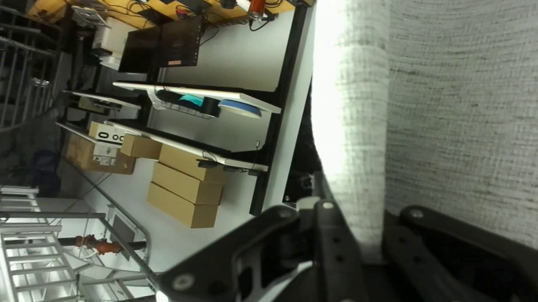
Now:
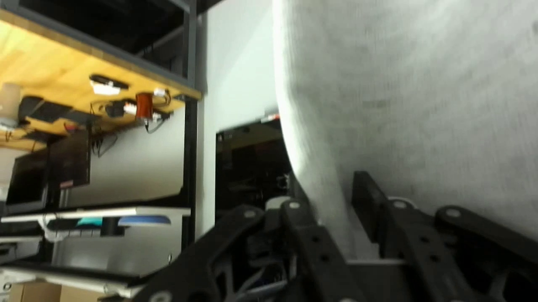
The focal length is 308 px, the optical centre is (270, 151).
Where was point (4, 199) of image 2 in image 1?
[116, 67]
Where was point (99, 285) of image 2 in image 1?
[197, 150]
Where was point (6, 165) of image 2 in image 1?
[120, 37]
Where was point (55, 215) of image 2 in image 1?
[163, 88]
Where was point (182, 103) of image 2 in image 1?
[292, 6]
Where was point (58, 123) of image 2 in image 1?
[172, 5]
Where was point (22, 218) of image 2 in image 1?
[132, 85]
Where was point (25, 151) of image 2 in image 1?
[135, 27]
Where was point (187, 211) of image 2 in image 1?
[278, 110]
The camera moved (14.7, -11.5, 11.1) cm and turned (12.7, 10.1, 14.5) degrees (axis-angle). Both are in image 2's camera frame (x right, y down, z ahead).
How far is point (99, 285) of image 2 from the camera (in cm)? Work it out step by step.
Same point in image 1: (197, 150)
Lens distortion: small
Without the rotation = (197, 150) rotated by (-12.7, -10.1, -14.5) degrees = (145, 249)
Disparity in x = 145 − 99 = 46 px
Pixels from centre = 145 − 270 = -125 px
Depth = (focal length × move right − pixels from centre × move ahead) ÷ disparity = (308 × 14.7 − (-125) × 11.1) ÷ 46 = (4527.6 − (-1387.5)) ÷ 46 = 5915.1 ÷ 46 = 128.6 cm
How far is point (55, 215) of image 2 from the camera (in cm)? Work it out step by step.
Same point in image 1: (163, 88)
Lens distortion: small
Without the rotation = (163, 88) rotated by (-12.7, -10.1, -14.5) degrees = (95, 192)
Disparity in x = 95 − 55 = 40 px
Pixels from centre = 95 − 270 = -175 px
Depth = (focal length × move right − pixels from centre × move ahead) ÷ disparity = (308 × 14.7 − (-175) × 11.1) ÷ 40 = (4527.6 − (-1942.5)) ÷ 40 = 6470.1 ÷ 40 = 161.8 cm
